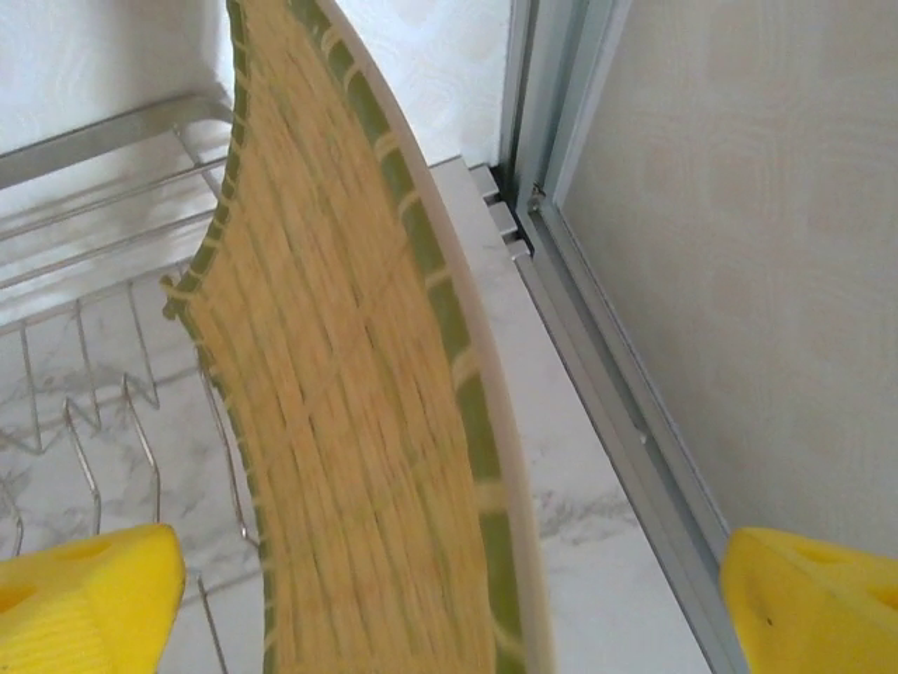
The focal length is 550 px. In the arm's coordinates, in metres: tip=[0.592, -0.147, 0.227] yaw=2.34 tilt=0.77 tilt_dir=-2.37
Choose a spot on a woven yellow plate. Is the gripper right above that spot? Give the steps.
Woven yellow plate: at (326, 302)
Spot straight below the gripper: (452, 553)
Error right in the picture ≈ -0.037 m
Error up in the picture ≈ 0.068 m
Picture right, in the arm's axes = (cos(yaw), sin(yaw)) = (cos(2.34), sin(2.34)) = (-0.696, 0.718)
Picture up, in the arm's axes = (-sin(yaw), cos(yaw)) = (-0.718, -0.696)
Move = error right × picture right + error up × picture up = -0.037 × (-0.696, 0.718) + 0.068 × (-0.718, -0.696) = (-0.023, -0.074) m
Target = tip + move = (0.592, -0.147) + (-0.023, -0.074) = (0.569, -0.221) m
Distance to move = √((-0.023)² + (-0.074)²) = 0.077 m
Lined up (within 0.02 m)? 0.077 ≥ 0.02, so no
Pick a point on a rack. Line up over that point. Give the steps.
Rack: at (82, 266)
Spot straight below the gripper: (452, 553)
Error right in the picture ≈ -0.202 m
Error up in the picture ≈ 0.142 m
Picture right, in the arm's axes = (cos(yaw), sin(yaw)) = (cos(2.34), sin(2.34)) = (-0.696, 0.718)
Picture up, in the arm's axes = (-sin(yaw), cos(yaw)) = (-0.718, -0.696)
Move = error right × picture right + error up × picture up = -0.202 × (-0.696, 0.718) + 0.142 × (-0.718, -0.696) = (0.039, -0.244) m
Target = tip + move = (0.592, -0.147) + (0.039, -0.244) = (0.631, -0.391) m
Distance to move = √(0.039² + (-0.244)²) = 0.247 m
Lined up before moving (within 0.02 m)? 0.247 ≥ 0.02, so no
